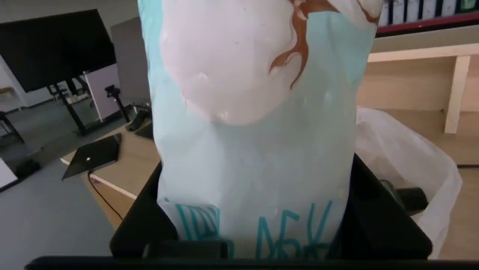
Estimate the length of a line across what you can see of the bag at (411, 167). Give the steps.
Real size ≈ 17.4 cm
Endpoints: (371, 108), (449, 221)
Apparent size = √((449 − 371)² + (221 − 108)²) = 137 px
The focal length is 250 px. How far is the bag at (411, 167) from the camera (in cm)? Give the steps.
Distance = focal length × real size / apparent size = 250 × 17.4 / 137 = 31.8 cm
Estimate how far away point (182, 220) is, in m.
0.074
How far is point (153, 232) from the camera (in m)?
0.070
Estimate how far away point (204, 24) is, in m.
0.058
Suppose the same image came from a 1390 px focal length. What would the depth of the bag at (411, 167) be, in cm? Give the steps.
Distance = focal length × real size / apparent size = 1390 × 17.4 / 137 = 176.5 cm
